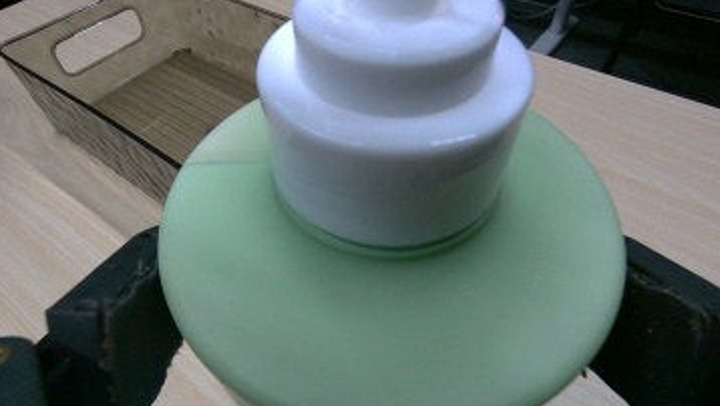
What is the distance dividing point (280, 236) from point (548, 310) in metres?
0.04

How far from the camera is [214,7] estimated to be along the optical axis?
37.2 cm

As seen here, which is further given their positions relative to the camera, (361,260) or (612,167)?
(612,167)

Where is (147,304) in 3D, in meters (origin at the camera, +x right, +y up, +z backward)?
(-0.035, -0.017, -0.070)

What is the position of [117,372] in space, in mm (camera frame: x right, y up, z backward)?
(-36, -26, -63)

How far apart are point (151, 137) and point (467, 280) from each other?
1.177 feet

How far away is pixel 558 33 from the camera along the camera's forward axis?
1.55 meters

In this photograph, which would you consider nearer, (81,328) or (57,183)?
(81,328)

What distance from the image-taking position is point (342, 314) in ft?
0.20

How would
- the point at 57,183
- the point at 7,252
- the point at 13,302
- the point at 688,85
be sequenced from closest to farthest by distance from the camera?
the point at 13,302, the point at 7,252, the point at 57,183, the point at 688,85

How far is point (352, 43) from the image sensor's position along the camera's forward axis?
0.05 m

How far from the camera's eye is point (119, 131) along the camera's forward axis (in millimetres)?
253

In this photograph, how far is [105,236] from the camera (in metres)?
0.30

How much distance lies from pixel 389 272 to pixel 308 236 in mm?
13

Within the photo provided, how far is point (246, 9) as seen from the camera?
0.35 metres

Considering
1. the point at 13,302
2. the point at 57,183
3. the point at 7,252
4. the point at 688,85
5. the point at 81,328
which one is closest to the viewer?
the point at 81,328

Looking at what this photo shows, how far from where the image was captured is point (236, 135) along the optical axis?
0.08 meters

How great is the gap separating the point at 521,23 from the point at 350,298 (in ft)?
6.07

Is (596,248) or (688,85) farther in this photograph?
(688,85)

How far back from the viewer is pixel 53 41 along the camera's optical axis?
34.1 cm

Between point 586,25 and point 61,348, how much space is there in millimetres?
1956

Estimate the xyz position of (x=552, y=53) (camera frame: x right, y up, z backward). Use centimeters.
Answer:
(64.6, 50.5, -152.1)

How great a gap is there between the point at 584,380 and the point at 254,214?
0.765 ft
